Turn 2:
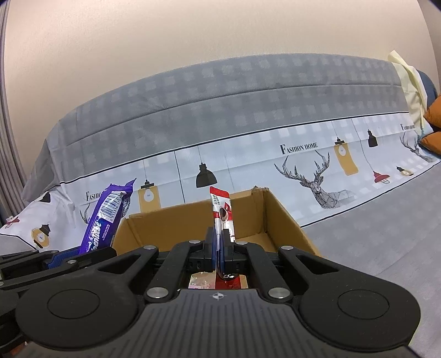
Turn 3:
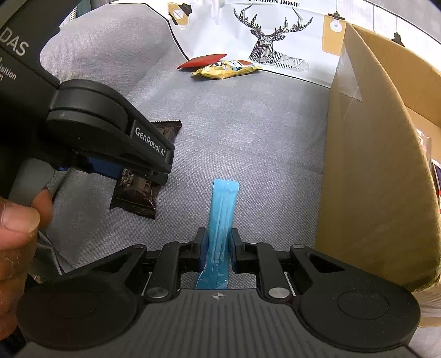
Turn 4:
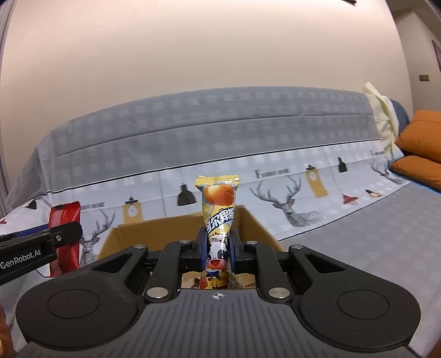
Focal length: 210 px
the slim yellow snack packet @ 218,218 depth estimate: 13.5 centimeters
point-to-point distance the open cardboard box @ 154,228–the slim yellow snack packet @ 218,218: 31.4 centimeters
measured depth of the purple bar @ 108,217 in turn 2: 16.4 centimeters
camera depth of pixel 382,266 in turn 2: 27.3 centimeters
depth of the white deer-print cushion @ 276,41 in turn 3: 36.5 centimeters
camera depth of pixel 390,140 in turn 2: 59.5 centimeters
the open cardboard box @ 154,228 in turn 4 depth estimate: 41.0 centimeters
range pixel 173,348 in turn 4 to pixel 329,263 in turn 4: 6.7 centimeters
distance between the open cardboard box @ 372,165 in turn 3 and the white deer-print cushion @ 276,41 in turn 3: 41.0 centimeters
